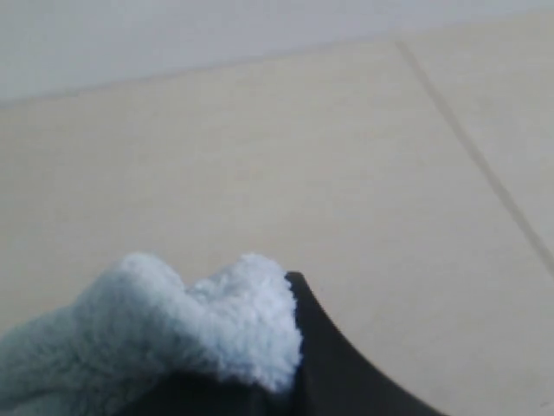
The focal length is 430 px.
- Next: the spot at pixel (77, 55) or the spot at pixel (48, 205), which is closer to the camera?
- The spot at pixel (48, 205)
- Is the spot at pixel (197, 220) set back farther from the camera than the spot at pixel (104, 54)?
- No
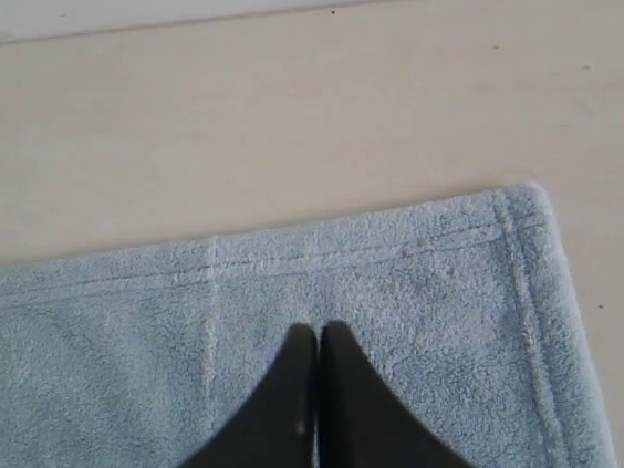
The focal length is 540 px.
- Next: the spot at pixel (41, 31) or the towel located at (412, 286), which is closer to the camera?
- The towel located at (412, 286)
